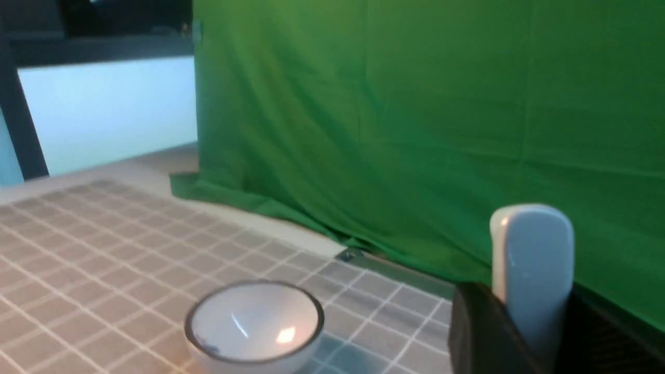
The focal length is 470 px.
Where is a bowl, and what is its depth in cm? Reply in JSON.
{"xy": [255, 322], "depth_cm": 42.4}
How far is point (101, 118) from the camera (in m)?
1.34
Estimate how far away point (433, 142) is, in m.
0.53
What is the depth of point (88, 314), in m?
0.47
